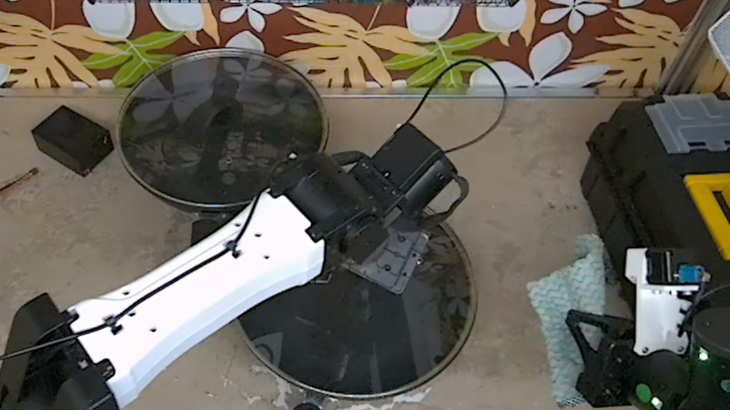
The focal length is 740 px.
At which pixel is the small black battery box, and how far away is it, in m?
(78, 144), 1.109 m
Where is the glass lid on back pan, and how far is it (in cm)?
(202, 128), 95.4 cm
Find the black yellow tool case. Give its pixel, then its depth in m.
(696, 179), 0.903 m
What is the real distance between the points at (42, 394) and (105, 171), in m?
0.653
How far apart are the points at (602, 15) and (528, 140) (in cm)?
22.4
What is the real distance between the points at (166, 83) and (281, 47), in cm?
19.8
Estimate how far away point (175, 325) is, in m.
0.485
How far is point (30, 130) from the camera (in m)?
1.134
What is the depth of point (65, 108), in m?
1.148
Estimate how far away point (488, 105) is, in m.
1.222
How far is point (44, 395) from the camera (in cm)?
50.7
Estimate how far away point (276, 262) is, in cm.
51.8
